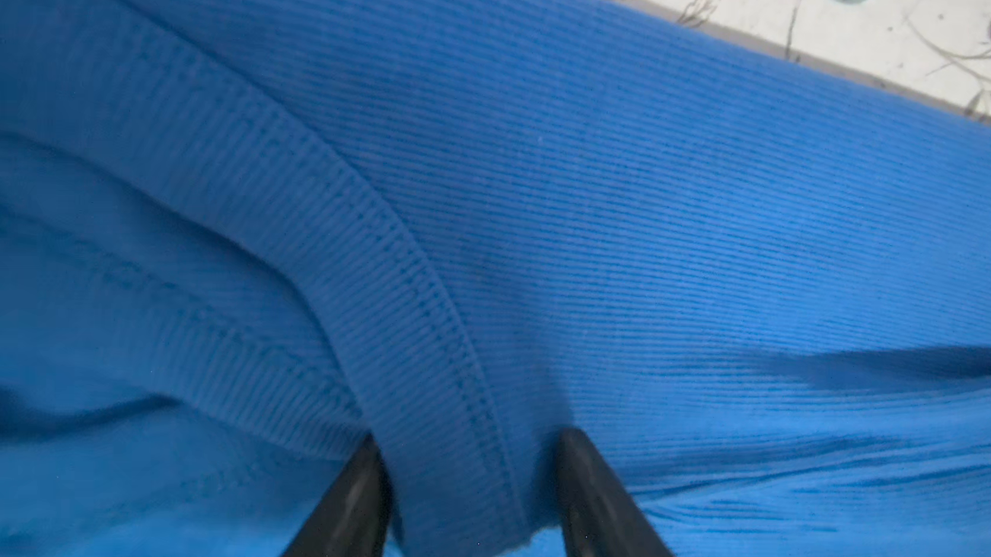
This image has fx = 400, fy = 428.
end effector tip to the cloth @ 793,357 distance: 86 millimetres
